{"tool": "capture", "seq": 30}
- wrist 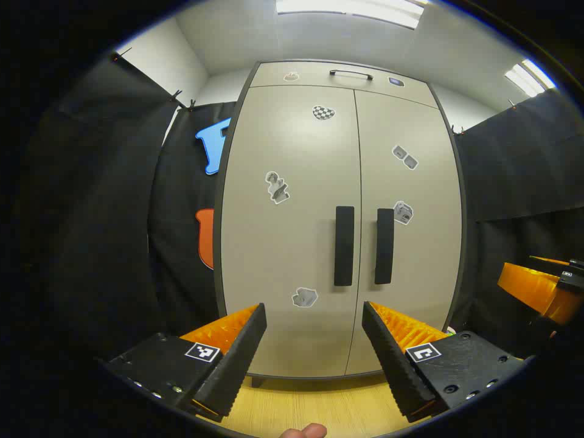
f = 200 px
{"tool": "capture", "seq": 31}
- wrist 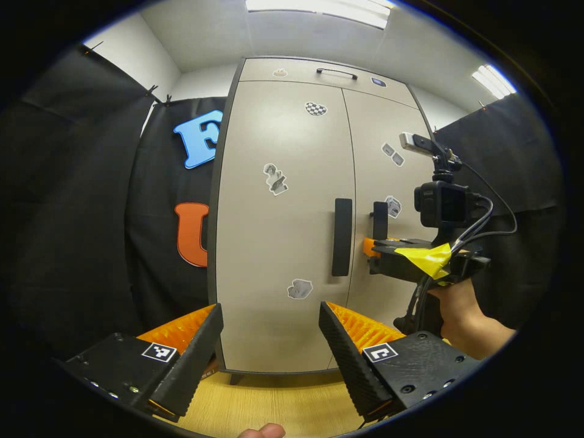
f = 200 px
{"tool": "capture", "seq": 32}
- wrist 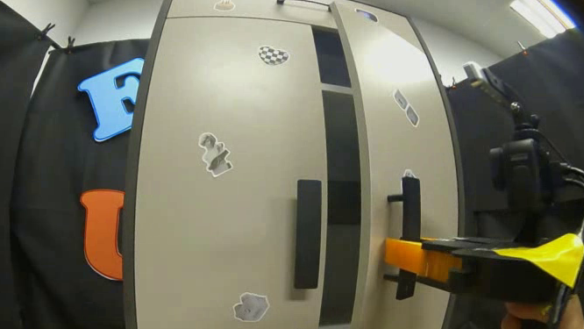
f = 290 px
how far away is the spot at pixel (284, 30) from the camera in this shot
42.9 cm.
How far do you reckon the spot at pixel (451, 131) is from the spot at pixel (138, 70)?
87.5 cm.
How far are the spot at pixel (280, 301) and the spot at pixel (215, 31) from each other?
45.9 cm.
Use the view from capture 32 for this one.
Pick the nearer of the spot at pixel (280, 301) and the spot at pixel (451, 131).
The spot at pixel (280, 301).
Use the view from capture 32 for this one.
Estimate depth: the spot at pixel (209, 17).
40.3 cm.
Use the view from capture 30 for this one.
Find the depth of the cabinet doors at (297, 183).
32.8 cm.
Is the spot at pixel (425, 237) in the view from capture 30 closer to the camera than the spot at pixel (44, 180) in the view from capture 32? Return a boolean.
True
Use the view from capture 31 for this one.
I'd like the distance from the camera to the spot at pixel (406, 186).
35.4 cm.
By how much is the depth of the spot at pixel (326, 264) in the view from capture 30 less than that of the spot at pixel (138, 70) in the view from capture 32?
46.0 cm.
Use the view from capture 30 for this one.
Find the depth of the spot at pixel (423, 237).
30.7 cm.
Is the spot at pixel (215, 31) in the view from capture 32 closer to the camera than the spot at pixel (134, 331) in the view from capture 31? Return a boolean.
True
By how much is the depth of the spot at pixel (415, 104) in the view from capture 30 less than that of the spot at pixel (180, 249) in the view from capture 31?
32.4 cm.
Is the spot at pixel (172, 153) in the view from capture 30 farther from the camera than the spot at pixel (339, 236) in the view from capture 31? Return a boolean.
True
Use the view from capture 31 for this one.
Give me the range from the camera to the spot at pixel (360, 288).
33.5 cm.
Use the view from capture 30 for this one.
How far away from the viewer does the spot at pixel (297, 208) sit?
32.6 cm.
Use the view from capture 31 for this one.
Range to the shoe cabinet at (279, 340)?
31.9 cm.
